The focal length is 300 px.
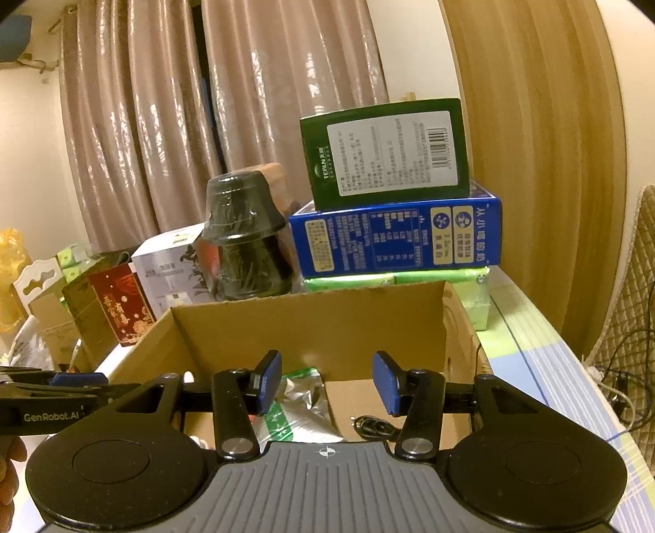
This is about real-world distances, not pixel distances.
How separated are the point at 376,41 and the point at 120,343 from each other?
4.665ft

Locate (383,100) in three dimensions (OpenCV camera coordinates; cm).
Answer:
(24.4, -78.2, 113.7)

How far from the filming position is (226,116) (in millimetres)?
1226

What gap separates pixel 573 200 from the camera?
0.516 meters

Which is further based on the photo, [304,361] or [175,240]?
[175,240]

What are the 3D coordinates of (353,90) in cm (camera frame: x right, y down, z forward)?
(12.2, -85.7, 117.5)

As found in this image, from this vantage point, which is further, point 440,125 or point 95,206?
point 95,206

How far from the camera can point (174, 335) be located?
34.9cm

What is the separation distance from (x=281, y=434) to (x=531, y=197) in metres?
0.635

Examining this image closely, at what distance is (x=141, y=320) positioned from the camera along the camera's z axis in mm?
508

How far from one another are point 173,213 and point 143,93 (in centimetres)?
68.2

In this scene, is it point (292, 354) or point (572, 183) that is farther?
point (572, 183)

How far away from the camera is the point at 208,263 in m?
0.468

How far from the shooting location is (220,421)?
0.065m

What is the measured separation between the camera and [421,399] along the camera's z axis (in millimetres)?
77

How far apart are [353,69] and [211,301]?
121.7cm

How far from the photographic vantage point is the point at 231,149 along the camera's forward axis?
129.1 centimetres
